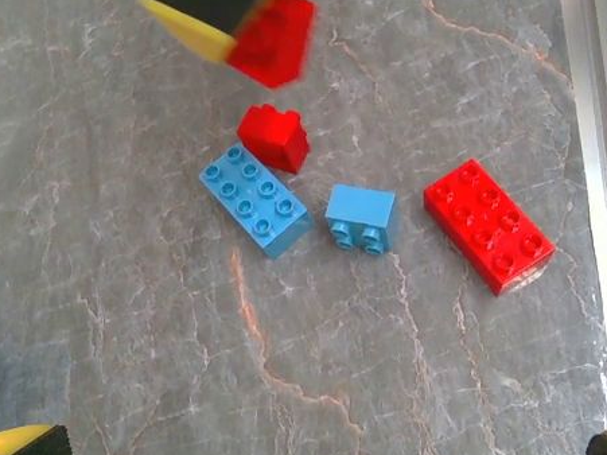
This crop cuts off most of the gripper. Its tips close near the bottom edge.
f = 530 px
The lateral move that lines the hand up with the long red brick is 8 centimeters right.
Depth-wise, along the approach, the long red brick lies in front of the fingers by 17 centimeters.
